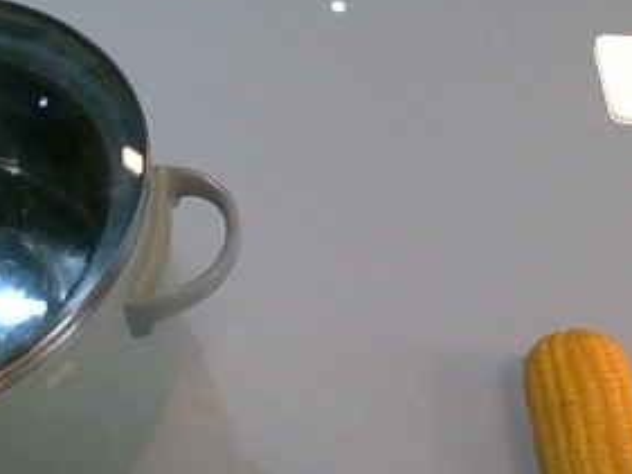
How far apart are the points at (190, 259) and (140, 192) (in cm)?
3.3
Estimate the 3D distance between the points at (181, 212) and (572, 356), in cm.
19.7
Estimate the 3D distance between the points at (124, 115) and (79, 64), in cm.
4.1
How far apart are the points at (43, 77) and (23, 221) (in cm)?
11.3
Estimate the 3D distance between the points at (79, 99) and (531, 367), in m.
0.251
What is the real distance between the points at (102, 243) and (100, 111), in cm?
9.7
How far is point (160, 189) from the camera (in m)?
0.367
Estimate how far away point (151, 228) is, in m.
0.350
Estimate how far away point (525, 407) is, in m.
0.425
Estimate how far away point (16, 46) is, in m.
0.412
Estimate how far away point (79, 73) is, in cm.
39.9
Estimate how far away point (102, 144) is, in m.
0.383
